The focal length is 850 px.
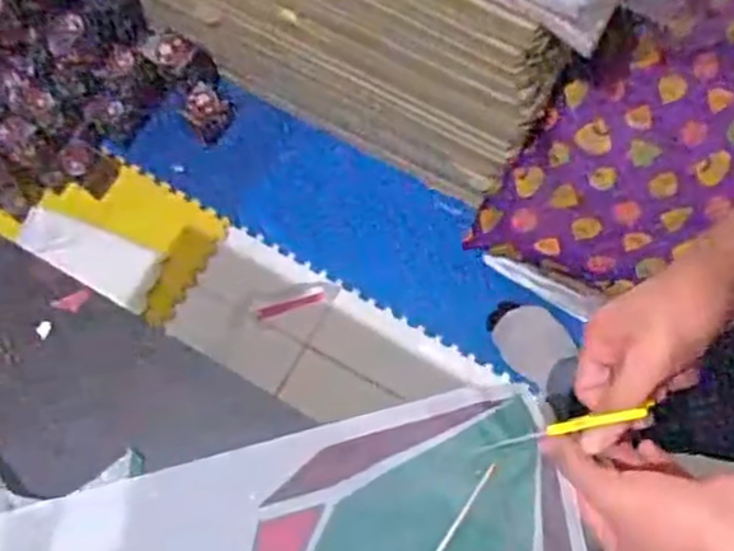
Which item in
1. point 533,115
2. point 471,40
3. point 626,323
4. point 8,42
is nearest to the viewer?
point 626,323

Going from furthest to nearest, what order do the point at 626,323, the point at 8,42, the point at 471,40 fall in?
1. the point at 8,42
2. the point at 471,40
3. the point at 626,323

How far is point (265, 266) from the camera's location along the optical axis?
1.361 meters

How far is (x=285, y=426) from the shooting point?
56.2 centimetres

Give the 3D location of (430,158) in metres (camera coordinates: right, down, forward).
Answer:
(0.096, -0.173, 1.276)

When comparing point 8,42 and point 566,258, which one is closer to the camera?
point 566,258

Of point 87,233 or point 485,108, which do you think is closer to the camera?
point 485,108

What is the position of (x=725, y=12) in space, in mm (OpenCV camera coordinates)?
(431, -316, 1016)

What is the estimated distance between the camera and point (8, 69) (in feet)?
4.369

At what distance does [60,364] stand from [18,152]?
34.76 inches

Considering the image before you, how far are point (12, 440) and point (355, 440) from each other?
227 millimetres

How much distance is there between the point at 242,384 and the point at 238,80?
885 mm

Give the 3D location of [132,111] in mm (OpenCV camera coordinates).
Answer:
(-365, -255, 1390)

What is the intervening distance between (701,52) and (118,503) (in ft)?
2.804

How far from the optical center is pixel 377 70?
114.9 cm

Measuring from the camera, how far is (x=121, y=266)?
1.398 m

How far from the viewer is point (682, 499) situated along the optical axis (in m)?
0.446

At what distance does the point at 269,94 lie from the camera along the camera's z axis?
135.2 cm

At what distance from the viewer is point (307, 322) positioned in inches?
52.11

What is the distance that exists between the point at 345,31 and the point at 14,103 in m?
0.562

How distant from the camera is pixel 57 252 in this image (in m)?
1.382

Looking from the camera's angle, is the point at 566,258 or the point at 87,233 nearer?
the point at 566,258

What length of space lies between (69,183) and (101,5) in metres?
0.275
